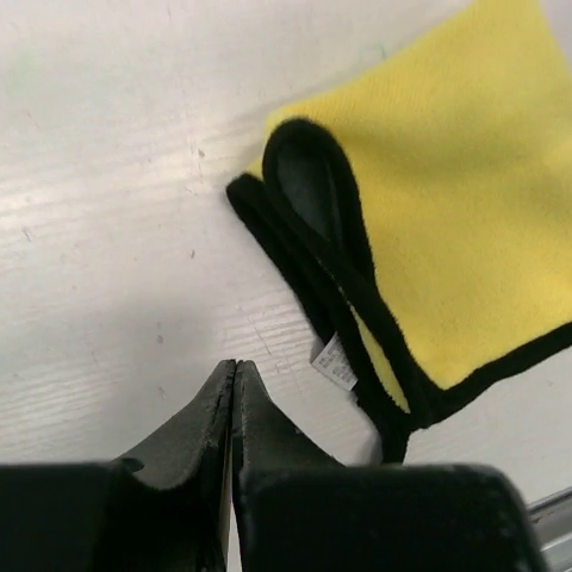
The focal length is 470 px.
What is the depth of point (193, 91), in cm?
18.5
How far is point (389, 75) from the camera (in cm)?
18.9
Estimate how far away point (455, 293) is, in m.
0.20
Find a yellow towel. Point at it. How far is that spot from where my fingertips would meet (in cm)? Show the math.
Where the fingertips would meet: pixel (238, 366), depth ≈ 14.8 cm
Yellow towel: pixel (440, 205), depth ≈ 20.0 cm
Ahead = object depth - fingertip depth = 20.0 - 14.8 = 5.2 cm
Right of the fingertips ≈ 8.4 cm
Down from the fingertips ≈ -6.1 cm
Straight-line distance = √(ahead² + right² + down²) = √(5.2² + 8.4² + (-6.1)²) = 11.6 cm
